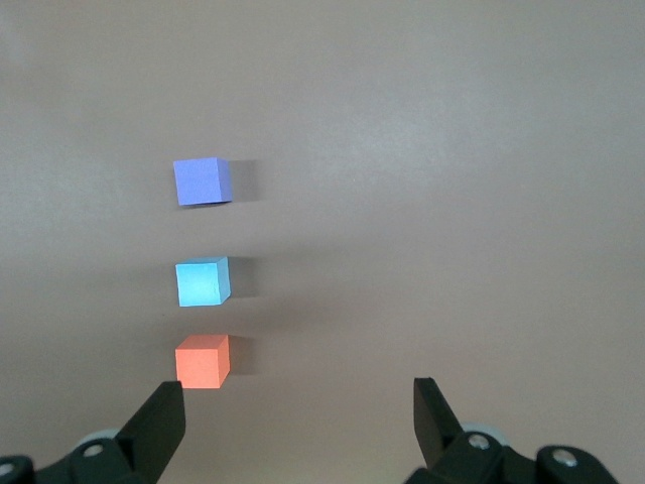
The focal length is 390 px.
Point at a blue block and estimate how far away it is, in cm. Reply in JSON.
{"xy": [203, 277], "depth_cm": 53.0}
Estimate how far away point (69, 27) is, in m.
0.559
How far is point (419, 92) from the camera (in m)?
0.563
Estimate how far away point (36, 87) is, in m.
0.571
